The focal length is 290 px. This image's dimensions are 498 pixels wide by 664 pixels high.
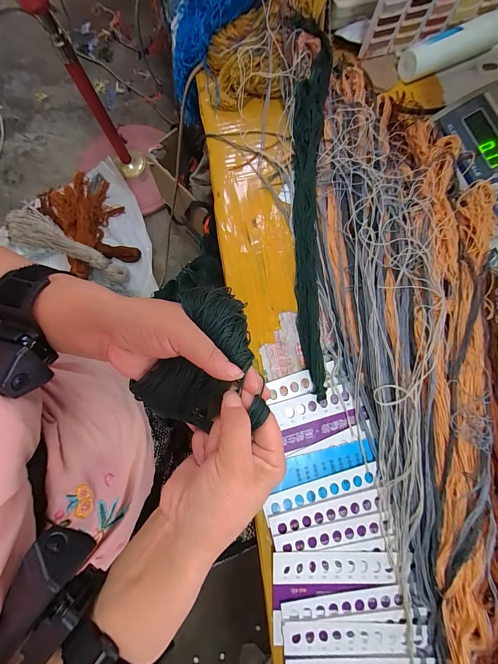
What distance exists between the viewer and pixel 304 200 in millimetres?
375

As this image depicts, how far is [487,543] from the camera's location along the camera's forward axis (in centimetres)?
29.1

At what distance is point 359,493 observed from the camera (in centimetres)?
31.6

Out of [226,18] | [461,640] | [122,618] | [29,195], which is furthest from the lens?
[29,195]

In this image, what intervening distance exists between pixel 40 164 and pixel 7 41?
63.8 cm

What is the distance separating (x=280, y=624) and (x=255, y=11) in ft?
2.417

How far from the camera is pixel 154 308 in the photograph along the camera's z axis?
0.201 m

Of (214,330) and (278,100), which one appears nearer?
(214,330)

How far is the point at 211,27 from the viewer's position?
0.389 meters

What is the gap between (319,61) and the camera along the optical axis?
392mm

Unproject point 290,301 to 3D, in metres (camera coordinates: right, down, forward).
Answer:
(0.051, -0.040, 0.360)

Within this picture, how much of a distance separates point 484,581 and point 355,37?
67.8 centimetres

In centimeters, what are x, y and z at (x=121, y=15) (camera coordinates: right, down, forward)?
(-55.1, -136.3, 116.3)

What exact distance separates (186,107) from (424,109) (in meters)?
0.374

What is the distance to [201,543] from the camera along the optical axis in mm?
168

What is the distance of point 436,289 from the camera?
32.9 cm

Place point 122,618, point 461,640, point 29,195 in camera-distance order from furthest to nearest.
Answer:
point 29,195
point 461,640
point 122,618

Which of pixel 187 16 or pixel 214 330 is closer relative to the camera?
pixel 214 330

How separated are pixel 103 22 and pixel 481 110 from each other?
1.617 metres

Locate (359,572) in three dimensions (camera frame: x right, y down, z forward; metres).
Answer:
(0.112, 0.244, 0.304)

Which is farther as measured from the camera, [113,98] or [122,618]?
[113,98]

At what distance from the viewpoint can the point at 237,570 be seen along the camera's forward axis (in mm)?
862

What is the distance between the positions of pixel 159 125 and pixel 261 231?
1.026 m
